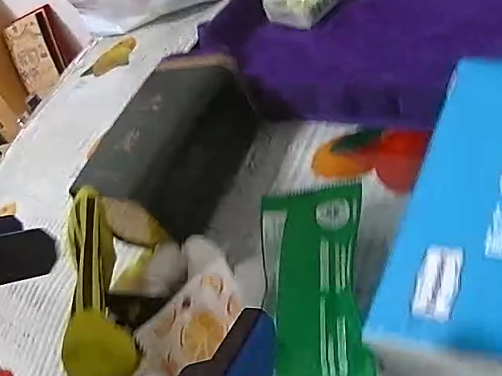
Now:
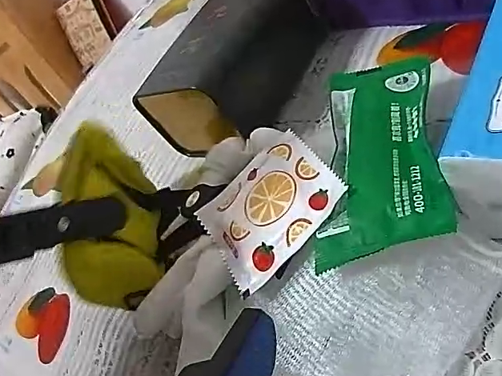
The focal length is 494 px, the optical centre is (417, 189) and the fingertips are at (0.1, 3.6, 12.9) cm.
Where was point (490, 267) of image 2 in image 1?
out of view
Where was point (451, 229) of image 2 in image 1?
out of view
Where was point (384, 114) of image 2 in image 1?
[314, 254]
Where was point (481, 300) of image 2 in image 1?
out of view
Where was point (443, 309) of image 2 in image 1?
out of view
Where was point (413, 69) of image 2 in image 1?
[344, 196]
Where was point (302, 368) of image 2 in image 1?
out of view
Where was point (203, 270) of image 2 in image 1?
out of view
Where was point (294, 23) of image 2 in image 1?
[229, 119]
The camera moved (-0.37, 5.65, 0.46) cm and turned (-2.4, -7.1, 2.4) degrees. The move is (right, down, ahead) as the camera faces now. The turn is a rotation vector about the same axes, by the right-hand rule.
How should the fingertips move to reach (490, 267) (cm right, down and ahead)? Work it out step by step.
In image 1: out of view, so can't triangulate
Estimated depth ≈ 18.6 cm
Right of the camera = (x - centre x) · depth / focal length = (490 - 417) · 18.6 / 494 = 2.7 cm
Down from the camera = (y - centre y) · depth / focal length = (267 - 189) · 18.6 / 494 = 2.9 cm
Offset = (right, down, depth) - fingertips = (2.7, 2.9, 18.6) - (0.1, 3.6, 12.9) = (2.6, -0.7, 5.7) cm
Between the fingers? no
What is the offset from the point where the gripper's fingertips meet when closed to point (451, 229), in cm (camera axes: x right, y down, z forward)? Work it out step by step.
In image 1: out of view, so can't triangulate
Estimated depth ≈ 17.4 cm
Right of the camera = (x - centre x) · depth / focal length = (451 - 417) · 17.4 / 494 = 1.2 cm
Down from the camera = (y - centre y) · depth / focal length = (229 - 189) · 17.4 / 494 = 1.4 cm
Offset = (right, down, depth) - fingertips = (1.2, 1.4, 17.4) - (0.1, 3.6, 12.9) = (1.1, -2.2, 4.5) cm
Between the fingers? no
